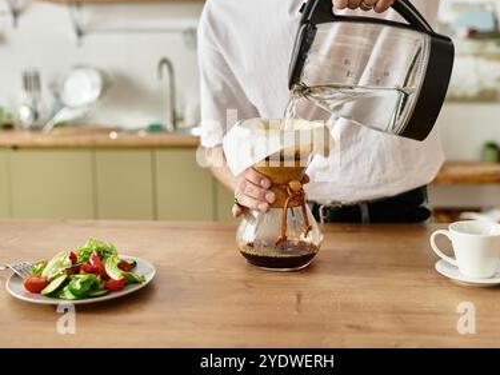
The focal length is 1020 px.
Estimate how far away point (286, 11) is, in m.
1.97
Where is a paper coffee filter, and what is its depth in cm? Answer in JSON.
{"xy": [274, 140], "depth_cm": 151.1}
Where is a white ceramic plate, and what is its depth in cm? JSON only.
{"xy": [42, 299], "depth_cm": 141.8}
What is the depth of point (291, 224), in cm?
156.1
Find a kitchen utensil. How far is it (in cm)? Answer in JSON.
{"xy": [371, 66], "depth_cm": 168.4}
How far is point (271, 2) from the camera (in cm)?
197.5
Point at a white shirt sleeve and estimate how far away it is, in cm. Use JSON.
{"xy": [218, 91], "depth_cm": 205.4}
